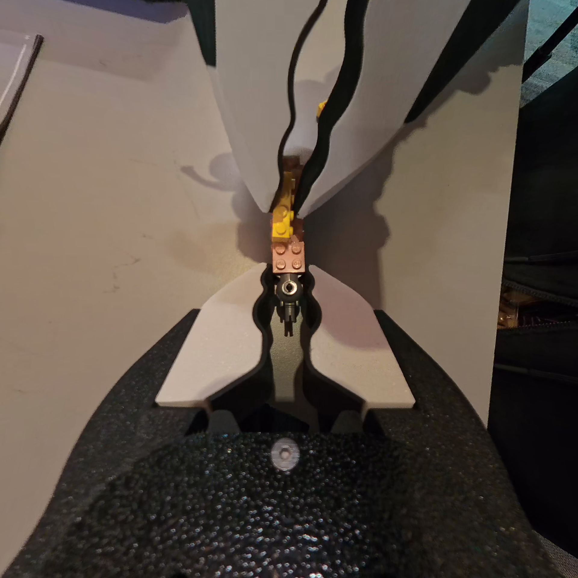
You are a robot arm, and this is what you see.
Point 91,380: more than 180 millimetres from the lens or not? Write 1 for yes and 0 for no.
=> 0
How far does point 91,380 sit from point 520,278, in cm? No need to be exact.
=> It's about 28 centimetres.
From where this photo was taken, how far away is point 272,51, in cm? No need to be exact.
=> Estimated at 7 centimetres.
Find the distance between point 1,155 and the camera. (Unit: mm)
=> It's 154 millimetres away.
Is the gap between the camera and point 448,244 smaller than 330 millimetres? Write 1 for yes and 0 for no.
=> 1
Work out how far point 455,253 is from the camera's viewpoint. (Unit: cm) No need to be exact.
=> Roughly 16 centimetres.
